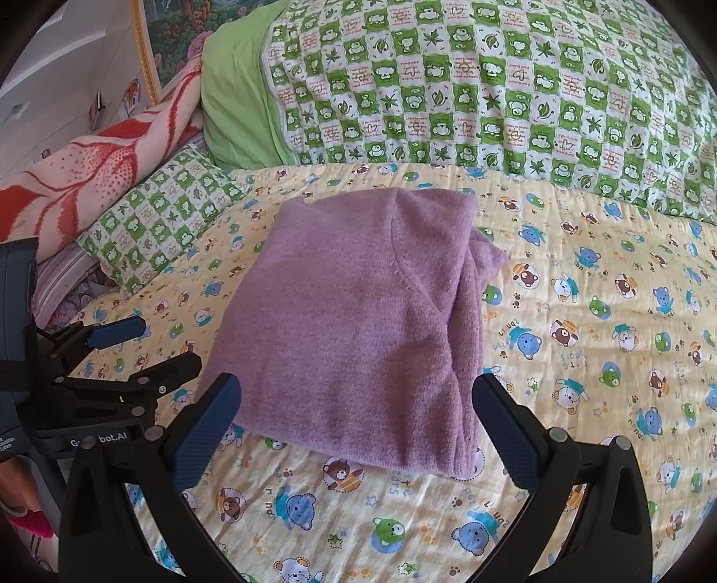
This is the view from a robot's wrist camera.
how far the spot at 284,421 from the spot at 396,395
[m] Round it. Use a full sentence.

The vector from the spot at 284,421 to the spot at 396,395 has a length of 0.08 m.

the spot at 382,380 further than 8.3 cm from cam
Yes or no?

yes

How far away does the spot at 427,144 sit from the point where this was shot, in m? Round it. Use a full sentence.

The spot at 427,144 is at a depth of 0.37 m.

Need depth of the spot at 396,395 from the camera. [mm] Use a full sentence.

In camera coordinates, the spot at 396,395 has a depth of 164 mm.

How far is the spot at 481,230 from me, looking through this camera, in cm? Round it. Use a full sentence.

The depth of the spot at 481,230 is 28 cm.

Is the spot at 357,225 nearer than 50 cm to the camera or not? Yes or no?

yes

